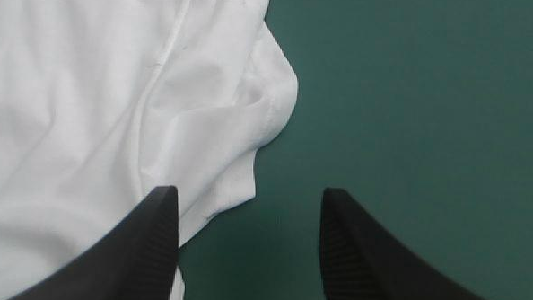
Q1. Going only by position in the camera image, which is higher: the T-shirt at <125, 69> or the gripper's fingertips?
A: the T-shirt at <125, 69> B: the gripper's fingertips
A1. A: the T-shirt at <125, 69>

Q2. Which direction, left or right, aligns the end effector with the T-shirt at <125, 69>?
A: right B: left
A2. B: left

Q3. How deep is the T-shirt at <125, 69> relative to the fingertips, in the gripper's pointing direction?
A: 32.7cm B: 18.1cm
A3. B: 18.1cm

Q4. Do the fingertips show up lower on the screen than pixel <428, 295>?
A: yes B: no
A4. B: no

